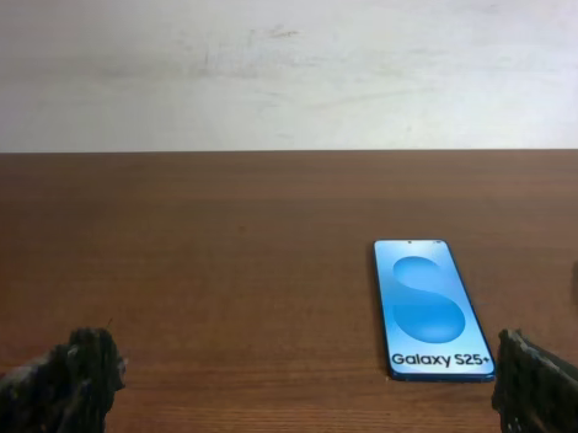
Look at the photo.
- What is the Euclidean distance from the gripper fingertips to the phone seen at x=434, y=340?
1: 23 centimeters 2: 11 centimeters 3: 49 centimeters
- 1
